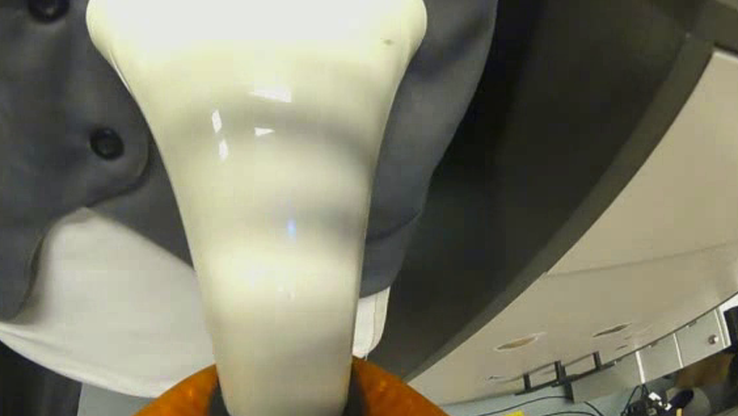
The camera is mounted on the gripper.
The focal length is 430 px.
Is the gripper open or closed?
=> The gripper is closed around a glossy white object.
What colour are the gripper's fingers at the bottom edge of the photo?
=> Mainly orange
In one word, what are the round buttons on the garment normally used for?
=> Fastening
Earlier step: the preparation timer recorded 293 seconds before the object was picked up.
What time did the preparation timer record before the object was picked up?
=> The preparation timer recorded 293 seconds.
How far is the spot at <290, 11> away from the garment steamer at <269, 230>?
=> 66mm
